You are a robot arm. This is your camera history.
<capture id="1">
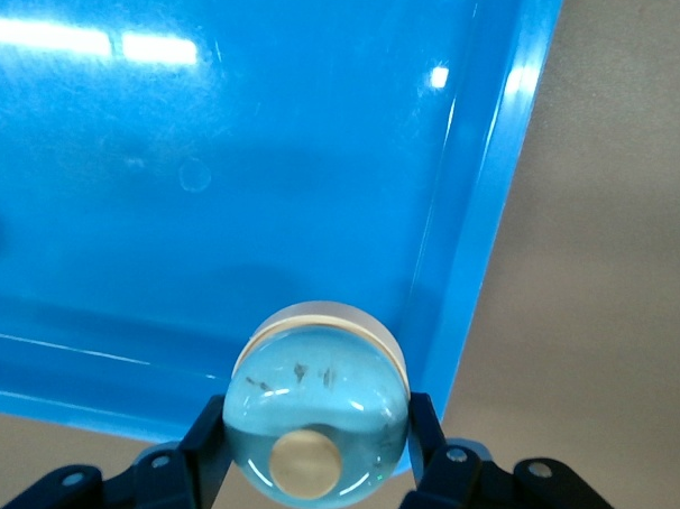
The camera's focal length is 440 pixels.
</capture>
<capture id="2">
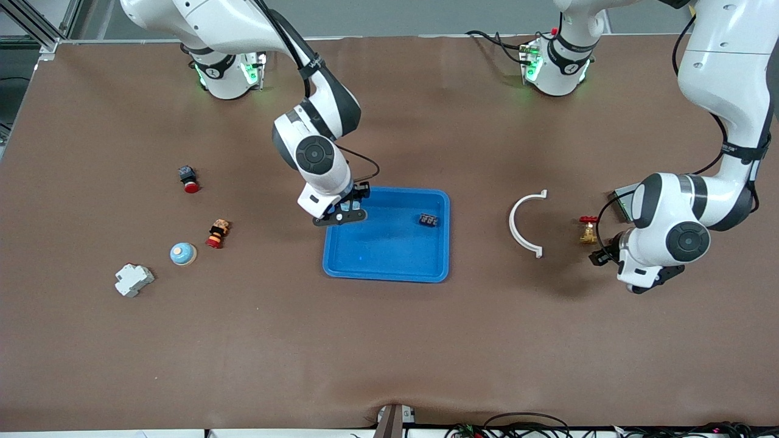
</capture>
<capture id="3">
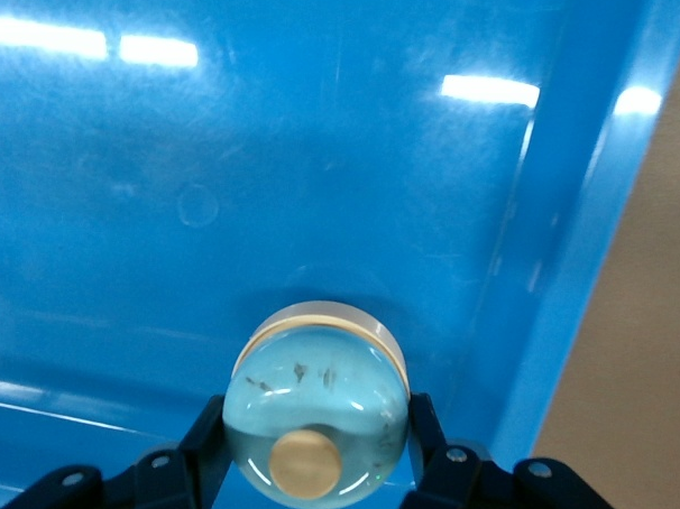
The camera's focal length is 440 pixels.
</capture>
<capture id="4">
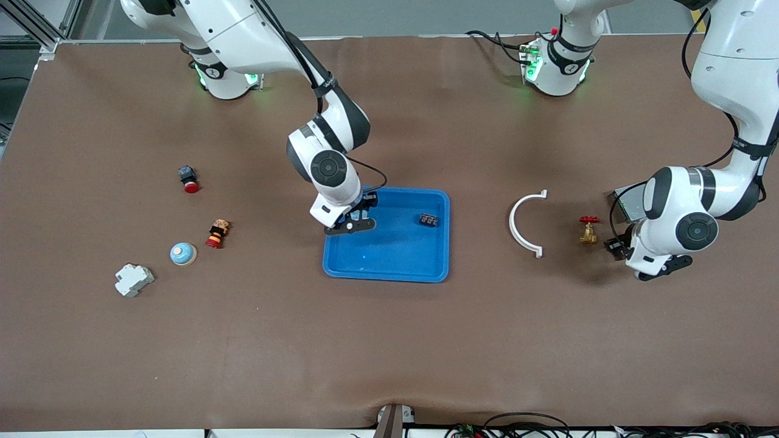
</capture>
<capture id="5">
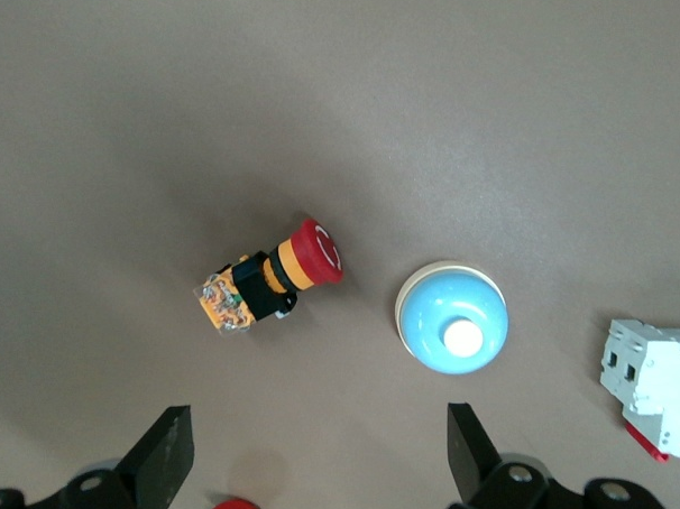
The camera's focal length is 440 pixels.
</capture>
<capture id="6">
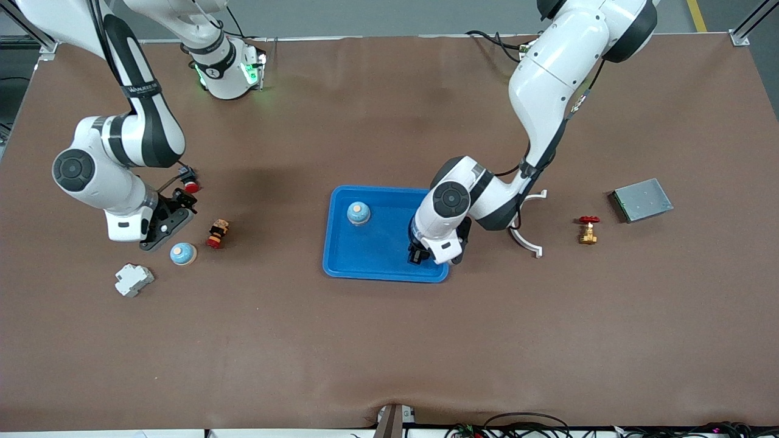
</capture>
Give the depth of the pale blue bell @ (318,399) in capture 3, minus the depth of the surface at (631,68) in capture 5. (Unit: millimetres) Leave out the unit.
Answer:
-109
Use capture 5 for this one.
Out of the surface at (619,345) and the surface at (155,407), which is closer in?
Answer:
surface at (619,345)
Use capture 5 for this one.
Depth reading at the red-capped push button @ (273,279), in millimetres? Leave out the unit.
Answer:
236
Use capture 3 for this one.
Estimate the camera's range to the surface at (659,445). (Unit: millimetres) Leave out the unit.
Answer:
184
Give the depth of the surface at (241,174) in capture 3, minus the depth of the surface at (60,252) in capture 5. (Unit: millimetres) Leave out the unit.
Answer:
-106
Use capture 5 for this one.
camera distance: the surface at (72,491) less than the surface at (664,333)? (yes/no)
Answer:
yes
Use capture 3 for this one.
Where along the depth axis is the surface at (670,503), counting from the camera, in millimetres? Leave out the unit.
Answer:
192
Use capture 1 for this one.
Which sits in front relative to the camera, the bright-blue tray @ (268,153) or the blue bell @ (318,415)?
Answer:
blue bell
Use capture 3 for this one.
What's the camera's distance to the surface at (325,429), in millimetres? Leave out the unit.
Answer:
120
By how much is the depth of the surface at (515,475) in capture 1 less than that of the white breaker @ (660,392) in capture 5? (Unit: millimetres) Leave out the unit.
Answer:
128
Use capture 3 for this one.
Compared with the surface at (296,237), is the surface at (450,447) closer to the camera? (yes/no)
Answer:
yes
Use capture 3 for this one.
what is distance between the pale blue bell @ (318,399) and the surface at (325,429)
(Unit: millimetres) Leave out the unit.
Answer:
9
